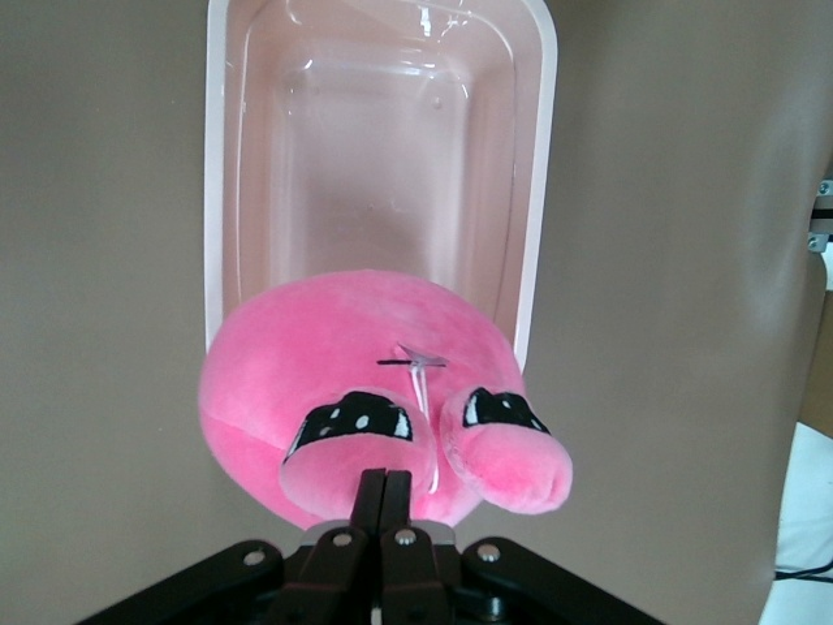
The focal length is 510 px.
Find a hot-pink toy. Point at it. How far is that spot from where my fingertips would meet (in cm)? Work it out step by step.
Where the fingertips would meet: pixel (386, 498), depth ≈ 16.4 cm
Hot-pink toy: pixel (342, 374), depth ≈ 20.6 cm
Forward = object depth − fingertip depth = 20.6 − 16.4 = 4.2 cm
Right of the fingertips ≈ -2.1 cm
Down from the fingertips ≈ -3.5 cm
Straight-line distance = √(forward² + right² + down²) = √(4.2² + (-2.1)² + (-3.5)²) = 5.9 cm
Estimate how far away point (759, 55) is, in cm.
51.5
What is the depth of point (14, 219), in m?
0.44
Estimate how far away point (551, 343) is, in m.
0.54
